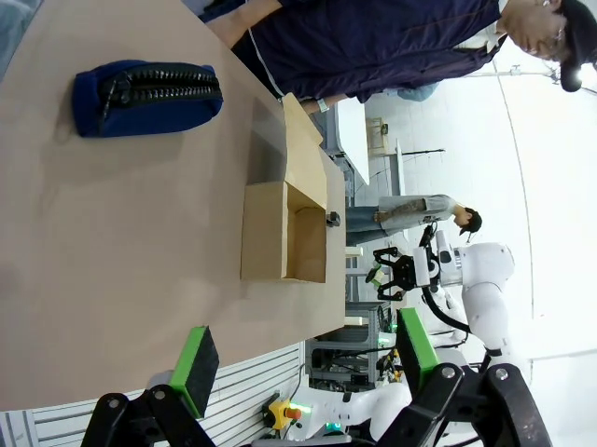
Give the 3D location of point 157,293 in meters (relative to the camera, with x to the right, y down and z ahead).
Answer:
(-0.190, 0.087, 0.421)

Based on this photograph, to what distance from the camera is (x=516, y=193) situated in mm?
3670

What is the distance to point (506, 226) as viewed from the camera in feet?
12.06

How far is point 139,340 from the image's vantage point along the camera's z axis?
1.254 feet

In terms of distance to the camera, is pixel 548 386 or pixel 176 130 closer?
pixel 176 130

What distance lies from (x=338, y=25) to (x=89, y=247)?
68.2cm

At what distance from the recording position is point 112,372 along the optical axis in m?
0.34

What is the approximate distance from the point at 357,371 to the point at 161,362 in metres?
2.53

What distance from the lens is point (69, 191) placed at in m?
0.30

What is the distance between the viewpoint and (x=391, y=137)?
452.7 centimetres

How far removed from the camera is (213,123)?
553mm

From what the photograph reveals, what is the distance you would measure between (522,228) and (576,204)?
0.87 metres

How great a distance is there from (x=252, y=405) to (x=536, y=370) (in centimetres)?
397.6

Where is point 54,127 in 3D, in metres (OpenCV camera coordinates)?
(-0.260, -0.108, 0.281)

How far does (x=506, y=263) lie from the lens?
65.1cm

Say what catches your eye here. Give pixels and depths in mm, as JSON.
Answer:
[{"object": "pouch", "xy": [149, 98], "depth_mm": 311}, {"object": "box", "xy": [264, 232], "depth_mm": 610}]

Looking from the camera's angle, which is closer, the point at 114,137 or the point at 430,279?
the point at 114,137

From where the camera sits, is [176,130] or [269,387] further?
[269,387]
